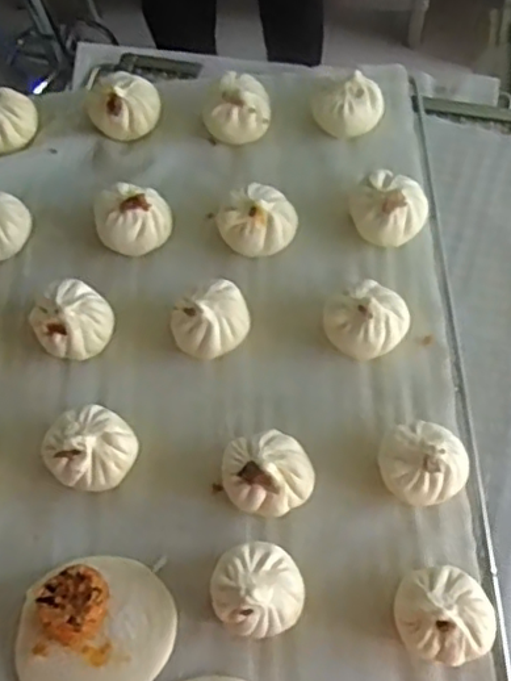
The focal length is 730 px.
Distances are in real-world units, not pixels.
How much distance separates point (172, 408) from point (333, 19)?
145.4 cm

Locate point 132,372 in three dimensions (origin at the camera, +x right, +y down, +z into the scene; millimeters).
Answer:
(-89, 23, 537)

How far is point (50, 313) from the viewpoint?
20.35 inches

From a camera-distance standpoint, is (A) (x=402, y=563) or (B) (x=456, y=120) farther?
(B) (x=456, y=120)

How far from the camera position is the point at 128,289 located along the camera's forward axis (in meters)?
0.569

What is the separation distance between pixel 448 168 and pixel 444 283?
0.114 metres

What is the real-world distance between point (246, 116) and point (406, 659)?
0.413 m

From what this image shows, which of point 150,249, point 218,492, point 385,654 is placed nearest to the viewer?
point 385,654

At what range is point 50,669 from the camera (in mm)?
451

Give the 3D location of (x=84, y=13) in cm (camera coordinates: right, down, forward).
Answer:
(-41.1, -79.0, 181.5)

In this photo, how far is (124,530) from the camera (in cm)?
48.8

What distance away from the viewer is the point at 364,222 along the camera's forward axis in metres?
0.541

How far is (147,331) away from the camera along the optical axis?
1.810 feet

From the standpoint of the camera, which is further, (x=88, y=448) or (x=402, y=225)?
(x=402, y=225)

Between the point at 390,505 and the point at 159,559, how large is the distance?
15.4cm

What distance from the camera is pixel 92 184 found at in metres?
0.602

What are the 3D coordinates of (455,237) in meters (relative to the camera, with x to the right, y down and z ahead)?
(0.158, -0.081, 0.571)

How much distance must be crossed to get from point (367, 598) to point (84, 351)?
25.6 cm

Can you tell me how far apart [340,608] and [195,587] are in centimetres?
9.3

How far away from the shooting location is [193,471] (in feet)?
1.647

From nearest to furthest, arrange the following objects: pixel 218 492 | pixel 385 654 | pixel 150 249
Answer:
pixel 385 654
pixel 218 492
pixel 150 249

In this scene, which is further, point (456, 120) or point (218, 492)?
point (456, 120)

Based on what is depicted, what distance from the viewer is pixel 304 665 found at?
1.457 feet
